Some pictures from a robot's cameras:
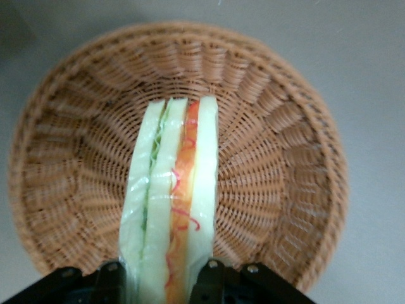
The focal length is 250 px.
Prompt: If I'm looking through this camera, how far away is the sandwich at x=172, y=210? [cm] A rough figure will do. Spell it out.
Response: Twelve centimetres

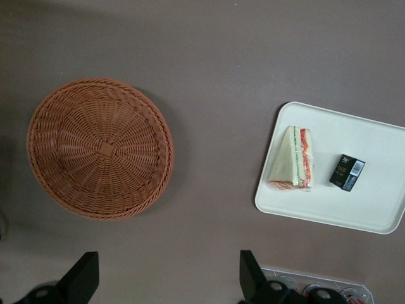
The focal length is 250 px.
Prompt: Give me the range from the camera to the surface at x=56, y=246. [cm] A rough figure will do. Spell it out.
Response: Sixty centimetres

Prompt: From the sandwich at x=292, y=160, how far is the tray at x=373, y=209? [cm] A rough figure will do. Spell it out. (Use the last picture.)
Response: Thirty centimetres

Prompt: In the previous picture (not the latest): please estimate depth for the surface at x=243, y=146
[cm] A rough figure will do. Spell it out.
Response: Twenty-four centimetres

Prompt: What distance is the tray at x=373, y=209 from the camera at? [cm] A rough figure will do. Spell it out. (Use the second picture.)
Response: Sixty-one centimetres

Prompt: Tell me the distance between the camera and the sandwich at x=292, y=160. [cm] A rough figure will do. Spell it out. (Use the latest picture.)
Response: Forty-nine centimetres

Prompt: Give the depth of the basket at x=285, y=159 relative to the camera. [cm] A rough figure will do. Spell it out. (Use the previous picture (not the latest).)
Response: Twenty-four centimetres

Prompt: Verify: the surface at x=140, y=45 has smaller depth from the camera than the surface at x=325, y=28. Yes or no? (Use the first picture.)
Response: Yes

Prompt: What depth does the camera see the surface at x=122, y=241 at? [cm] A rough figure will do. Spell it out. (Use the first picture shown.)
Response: Twelve centimetres

